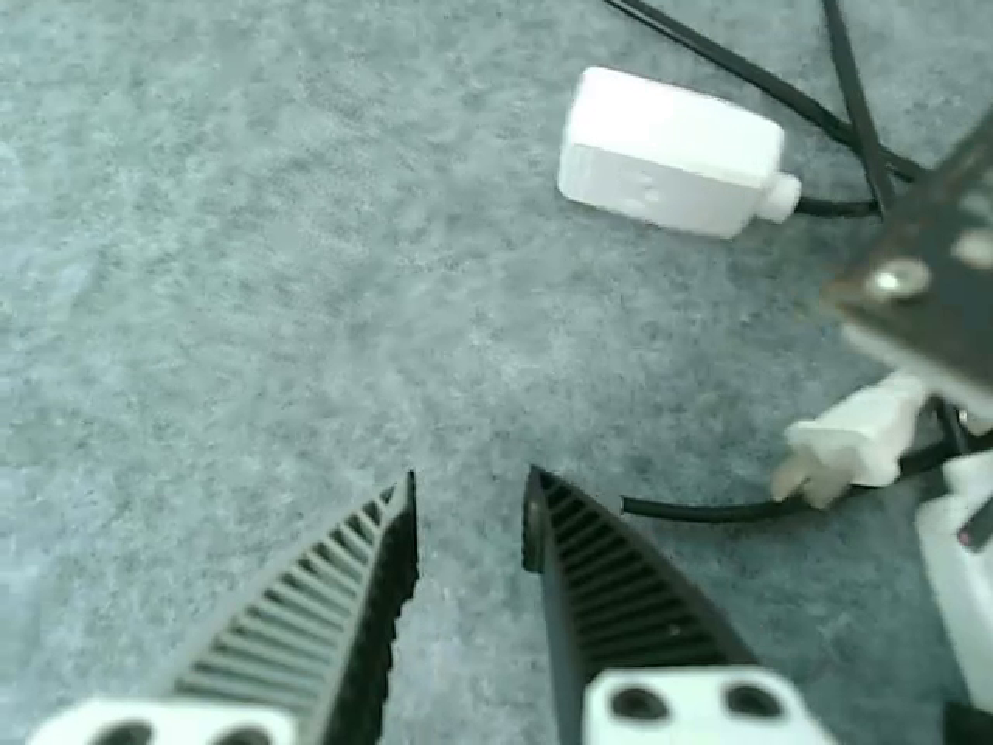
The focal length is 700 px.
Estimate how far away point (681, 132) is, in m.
0.147
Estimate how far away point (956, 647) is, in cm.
14.3
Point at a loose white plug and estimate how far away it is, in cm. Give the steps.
Pixel: (852, 450)
Endpoints: (831, 405), (871, 484)
Size in pixels = sqrt((871 - 831)^2 + (484 - 405)^2) = 89 px
Actual size: about 1.8 cm
Depth = focal length * actual size / size in pixels = 700 * 1.8 / 89 = 14.2 cm
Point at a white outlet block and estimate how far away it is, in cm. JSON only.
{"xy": [671, 151], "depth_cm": 14.7}
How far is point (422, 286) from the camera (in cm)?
16.6
